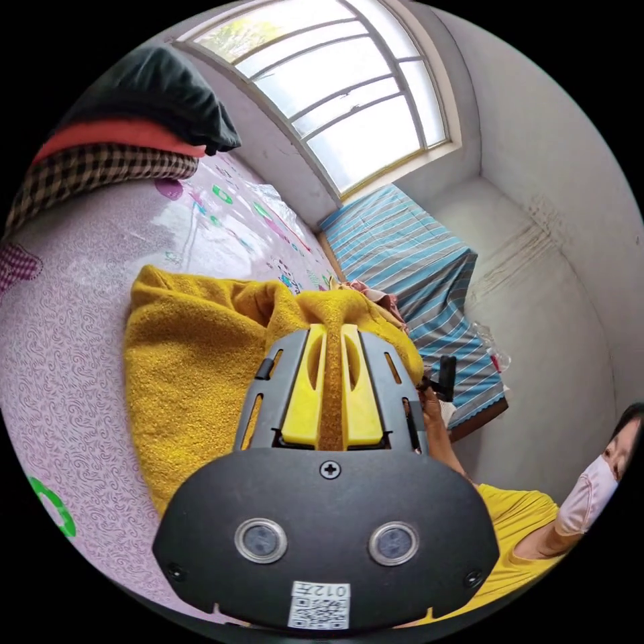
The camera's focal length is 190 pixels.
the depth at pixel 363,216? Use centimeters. I'd say 160.6 centimeters.
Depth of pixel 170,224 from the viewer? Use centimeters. Around 22.1 centimeters.
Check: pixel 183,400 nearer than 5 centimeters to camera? No.
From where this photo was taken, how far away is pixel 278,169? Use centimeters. 126.0 centimeters.
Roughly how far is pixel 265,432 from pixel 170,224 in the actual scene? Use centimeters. About 35.2 centimeters.
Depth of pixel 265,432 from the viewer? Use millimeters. Maybe 62 millimeters.
